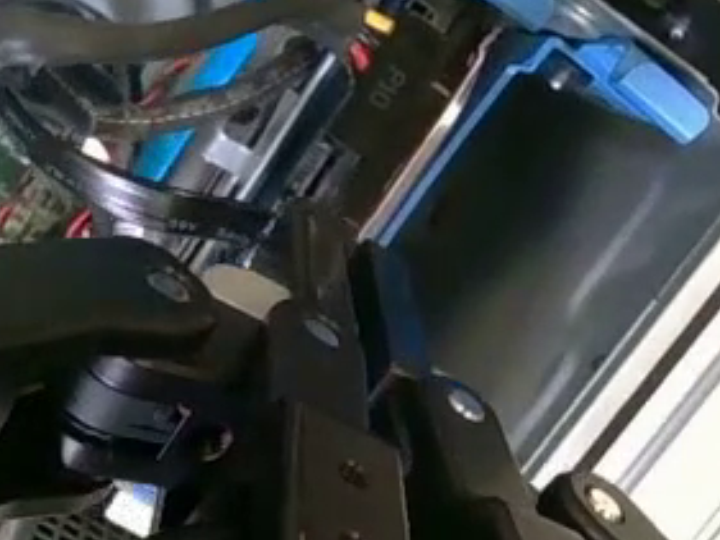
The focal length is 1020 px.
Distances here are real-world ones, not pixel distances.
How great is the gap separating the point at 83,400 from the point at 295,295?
0.037m

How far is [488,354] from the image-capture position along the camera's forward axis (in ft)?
0.774

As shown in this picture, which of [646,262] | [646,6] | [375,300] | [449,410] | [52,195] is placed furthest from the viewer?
[52,195]

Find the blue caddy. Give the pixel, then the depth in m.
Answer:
(582, 55), 0.199 m

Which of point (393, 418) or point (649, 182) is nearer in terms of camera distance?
point (393, 418)

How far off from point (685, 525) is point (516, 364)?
184 millimetres

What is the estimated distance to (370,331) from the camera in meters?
0.143

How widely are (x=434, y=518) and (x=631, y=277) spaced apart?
0.335 ft

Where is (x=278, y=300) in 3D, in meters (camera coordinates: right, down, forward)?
(-0.011, 0.004, 0.130)

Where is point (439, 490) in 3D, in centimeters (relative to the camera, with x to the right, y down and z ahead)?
(0.9, 2.4, 11.2)

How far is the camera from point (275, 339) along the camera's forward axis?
0.119 m

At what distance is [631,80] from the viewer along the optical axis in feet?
0.559

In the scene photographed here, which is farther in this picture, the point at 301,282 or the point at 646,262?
the point at 646,262

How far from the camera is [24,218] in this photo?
305mm

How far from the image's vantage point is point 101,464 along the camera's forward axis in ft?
0.348

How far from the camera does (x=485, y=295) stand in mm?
256

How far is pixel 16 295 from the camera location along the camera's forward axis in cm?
9.7
